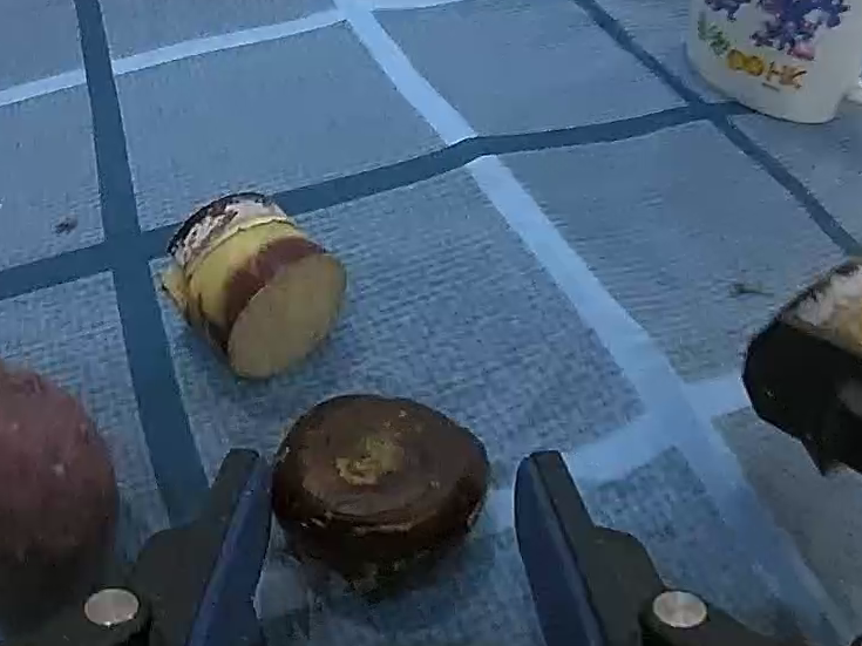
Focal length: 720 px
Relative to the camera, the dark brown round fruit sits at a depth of twelve centimetres.
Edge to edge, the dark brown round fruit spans four centimetres.
